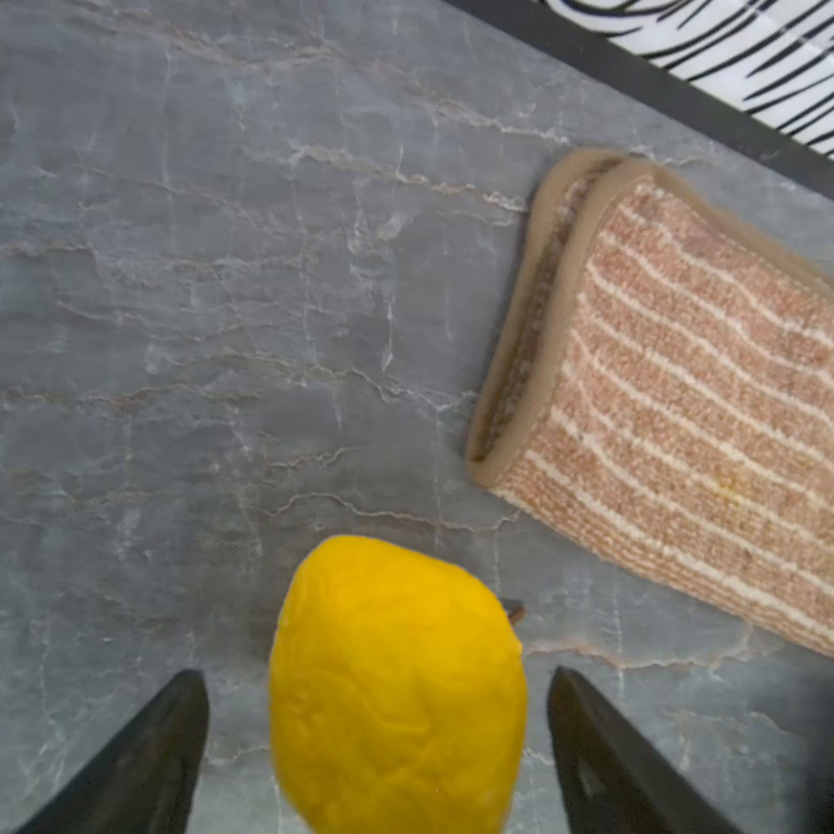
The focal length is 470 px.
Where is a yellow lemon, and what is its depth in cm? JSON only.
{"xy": [396, 667], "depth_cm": 7.3}
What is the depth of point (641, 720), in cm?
13.9
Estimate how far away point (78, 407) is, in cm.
11.0
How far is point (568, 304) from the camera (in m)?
0.133
